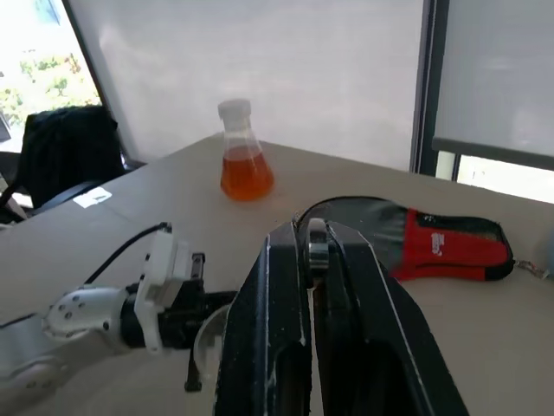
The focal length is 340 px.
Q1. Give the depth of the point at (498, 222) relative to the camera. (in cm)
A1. Around 48.4 cm.

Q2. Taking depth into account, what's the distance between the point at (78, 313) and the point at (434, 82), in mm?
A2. Around 766 mm.

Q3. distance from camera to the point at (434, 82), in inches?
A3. Around 28.6 in.

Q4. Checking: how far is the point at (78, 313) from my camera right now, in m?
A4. Around 0.282 m.

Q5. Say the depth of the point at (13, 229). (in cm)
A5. Around 66.5 cm.

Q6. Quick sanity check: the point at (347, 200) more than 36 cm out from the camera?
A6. Yes.

